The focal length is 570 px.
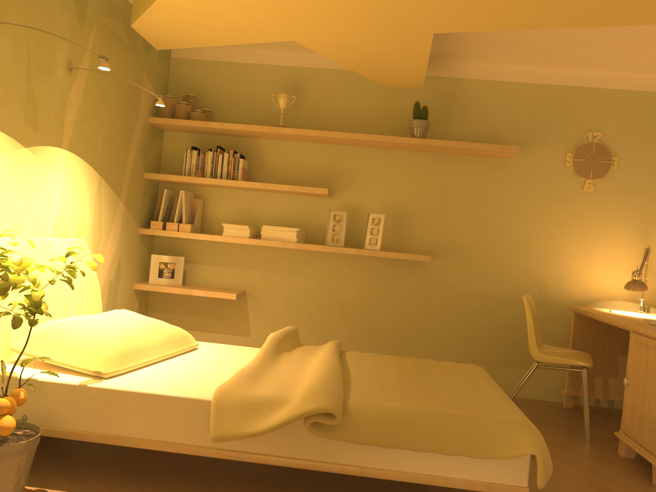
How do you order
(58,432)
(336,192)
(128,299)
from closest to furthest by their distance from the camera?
(58,432), (128,299), (336,192)

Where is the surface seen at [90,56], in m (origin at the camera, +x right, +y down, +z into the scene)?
(-1.34, -1.07, 3.19)

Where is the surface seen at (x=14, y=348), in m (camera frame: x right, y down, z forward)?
(-1.29, 0.42, 2.34)

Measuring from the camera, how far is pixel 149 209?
4233mm

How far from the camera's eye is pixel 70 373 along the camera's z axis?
2286 millimetres

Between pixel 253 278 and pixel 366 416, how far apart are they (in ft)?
7.91

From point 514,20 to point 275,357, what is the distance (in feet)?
6.48

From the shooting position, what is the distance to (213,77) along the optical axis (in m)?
4.34

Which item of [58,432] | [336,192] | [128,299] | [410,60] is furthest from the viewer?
[336,192]

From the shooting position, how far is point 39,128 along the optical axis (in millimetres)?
2785

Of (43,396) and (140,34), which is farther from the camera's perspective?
(140,34)

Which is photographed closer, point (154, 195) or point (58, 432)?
point (58, 432)

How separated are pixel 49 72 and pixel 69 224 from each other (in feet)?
2.66

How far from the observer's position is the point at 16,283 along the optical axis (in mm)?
1988

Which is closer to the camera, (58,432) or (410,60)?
(58,432)

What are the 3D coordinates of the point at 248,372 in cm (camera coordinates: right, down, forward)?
(-32, 51, 229)

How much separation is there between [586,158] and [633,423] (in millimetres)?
1945

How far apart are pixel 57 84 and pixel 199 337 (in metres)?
2.14

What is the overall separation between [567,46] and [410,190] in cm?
139

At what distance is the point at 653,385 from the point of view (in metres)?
2.81

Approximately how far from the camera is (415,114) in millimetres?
4016

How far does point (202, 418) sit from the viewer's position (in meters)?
2.12

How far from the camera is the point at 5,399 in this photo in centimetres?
188
